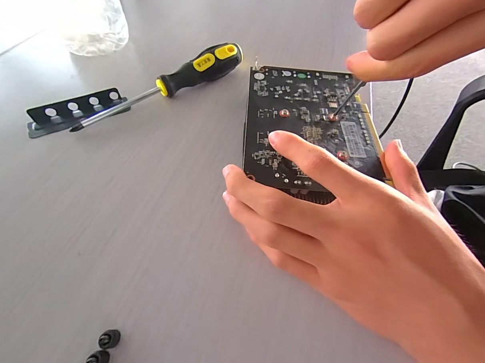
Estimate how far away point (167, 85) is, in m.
0.234
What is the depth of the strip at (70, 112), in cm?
23.1
